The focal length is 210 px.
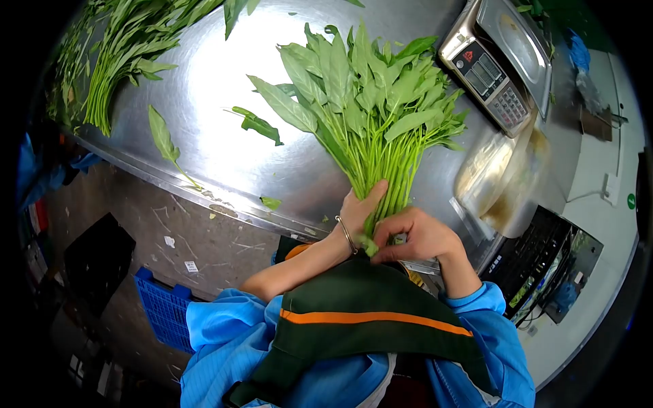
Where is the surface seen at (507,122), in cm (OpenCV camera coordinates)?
(46.8, -21.1, 39.4)

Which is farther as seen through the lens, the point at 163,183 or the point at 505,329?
the point at 163,183

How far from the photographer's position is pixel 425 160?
0.446 meters

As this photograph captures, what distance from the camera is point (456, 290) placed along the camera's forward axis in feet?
0.860

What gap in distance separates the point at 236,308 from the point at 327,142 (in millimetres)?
288

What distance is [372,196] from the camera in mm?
321

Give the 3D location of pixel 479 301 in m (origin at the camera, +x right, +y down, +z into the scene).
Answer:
(0.225, 0.159, 0.240)

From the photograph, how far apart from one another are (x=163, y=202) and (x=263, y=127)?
50.81 inches

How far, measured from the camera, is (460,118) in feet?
1.346

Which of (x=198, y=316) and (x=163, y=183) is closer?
(x=198, y=316)

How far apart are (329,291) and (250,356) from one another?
0.117 meters

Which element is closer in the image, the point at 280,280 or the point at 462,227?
the point at 280,280

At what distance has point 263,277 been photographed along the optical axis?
0.911 ft

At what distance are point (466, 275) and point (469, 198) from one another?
33.5 cm

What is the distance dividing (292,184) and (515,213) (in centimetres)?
76.7

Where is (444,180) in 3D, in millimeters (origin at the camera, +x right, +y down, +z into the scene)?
(272, -49, 472)

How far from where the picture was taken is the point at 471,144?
0.454m

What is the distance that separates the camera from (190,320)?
6.93 inches

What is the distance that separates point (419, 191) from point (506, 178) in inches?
11.20

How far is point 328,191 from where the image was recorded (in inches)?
17.19

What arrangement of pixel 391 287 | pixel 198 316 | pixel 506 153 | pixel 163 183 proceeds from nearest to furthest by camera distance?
pixel 198 316 → pixel 391 287 → pixel 163 183 → pixel 506 153

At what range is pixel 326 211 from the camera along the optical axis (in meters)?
0.452

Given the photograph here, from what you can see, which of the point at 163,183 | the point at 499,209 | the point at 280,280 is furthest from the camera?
the point at 499,209
